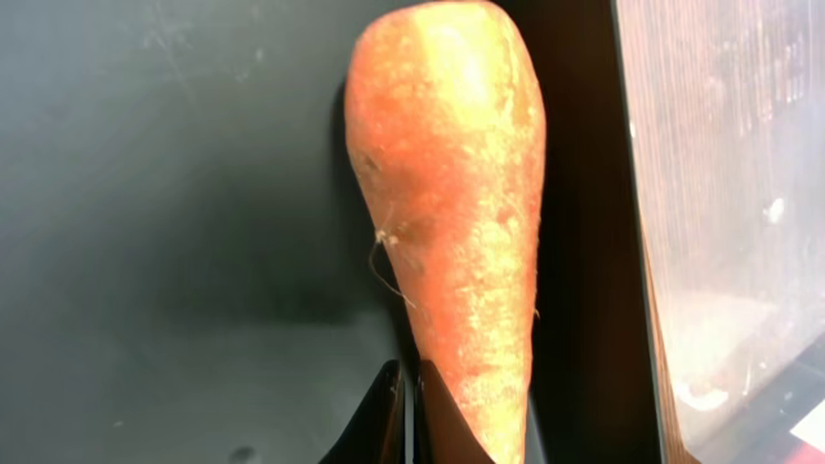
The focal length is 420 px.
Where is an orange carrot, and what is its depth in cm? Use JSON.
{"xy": [445, 108], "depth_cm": 7.4}
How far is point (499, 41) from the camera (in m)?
0.075
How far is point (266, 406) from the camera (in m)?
0.104
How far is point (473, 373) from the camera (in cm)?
9.2
